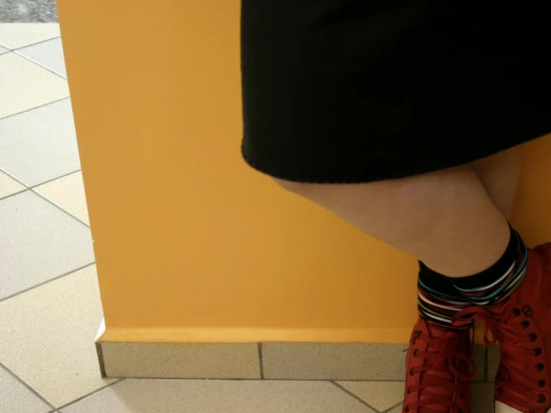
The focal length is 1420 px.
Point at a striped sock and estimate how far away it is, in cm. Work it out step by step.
Pixel: (472, 286)
Endpoints: (418, 307), (527, 260)
Span in the image = sqrt((527 - 418)^2 + (307 - 260)^2) = 119 px
True span: about 13.1 cm
Depth = focal length * true span / span in the image = 1420 * 13.1 / 119 = 156.3 cm
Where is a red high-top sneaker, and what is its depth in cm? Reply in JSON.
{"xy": [539, 339], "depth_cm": 162.1}
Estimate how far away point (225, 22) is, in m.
1.58
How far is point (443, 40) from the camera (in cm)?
134.1
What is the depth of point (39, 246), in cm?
210.5
